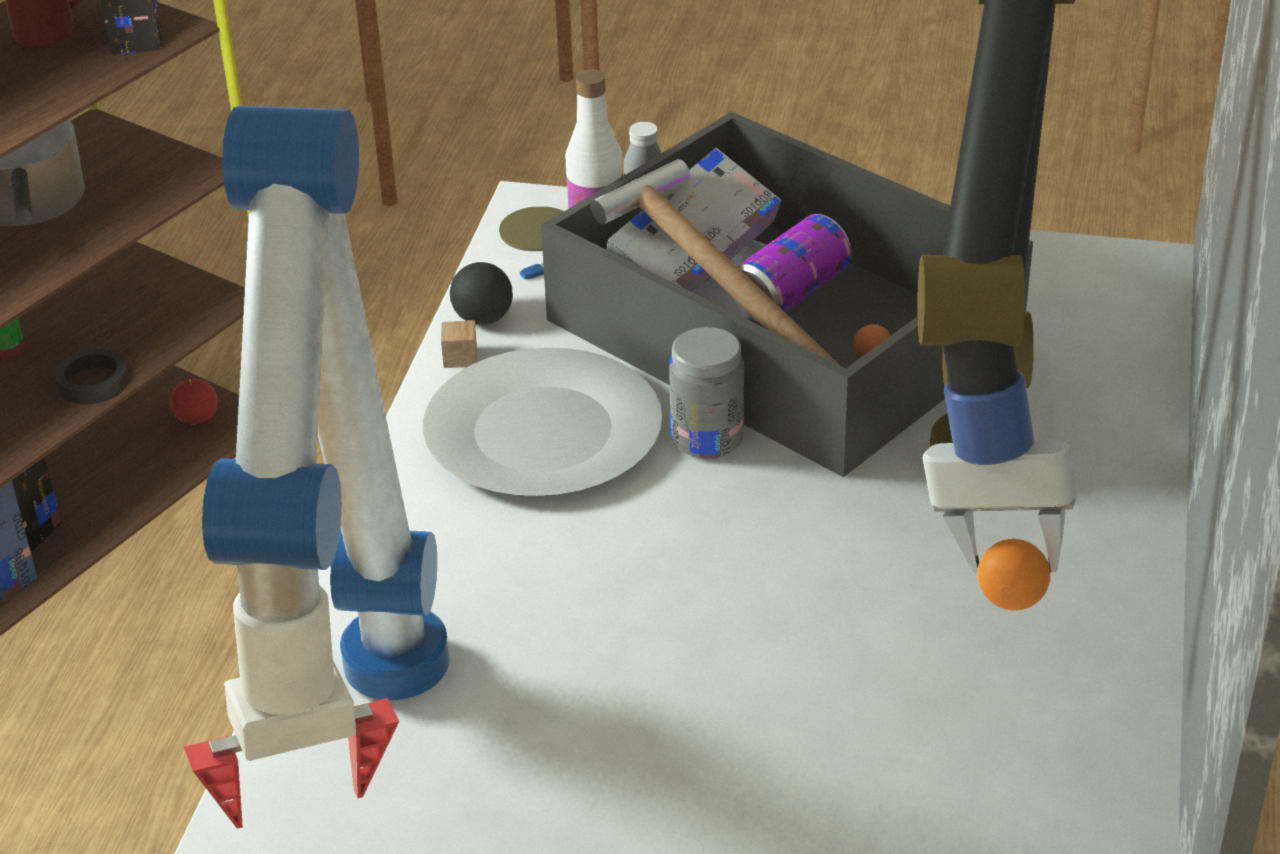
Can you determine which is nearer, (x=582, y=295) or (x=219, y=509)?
(x=219, y=509)

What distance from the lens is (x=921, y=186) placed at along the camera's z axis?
4.002 metres

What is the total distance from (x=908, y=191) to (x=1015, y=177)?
0.572 metres

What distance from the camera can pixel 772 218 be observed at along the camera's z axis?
2.325m

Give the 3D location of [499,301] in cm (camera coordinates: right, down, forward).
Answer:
(-14.6, -13.1, 229.7)

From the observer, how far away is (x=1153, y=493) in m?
2.091

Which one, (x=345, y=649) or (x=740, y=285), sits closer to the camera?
(x=345, y=649)

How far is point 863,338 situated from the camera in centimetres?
223.5

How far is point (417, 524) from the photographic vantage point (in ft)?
6.832

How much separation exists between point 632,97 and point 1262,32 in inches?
100.11

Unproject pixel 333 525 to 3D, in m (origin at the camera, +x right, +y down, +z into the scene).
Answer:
(-0.208, 0.067, 1.494)

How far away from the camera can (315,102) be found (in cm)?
429.6

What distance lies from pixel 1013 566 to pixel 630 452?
473 millimetres

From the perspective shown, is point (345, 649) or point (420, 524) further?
point (420, 524)

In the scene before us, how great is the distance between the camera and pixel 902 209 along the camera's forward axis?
2.308 m

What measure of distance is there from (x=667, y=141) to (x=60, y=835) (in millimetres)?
1868

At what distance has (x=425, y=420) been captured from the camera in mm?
2181
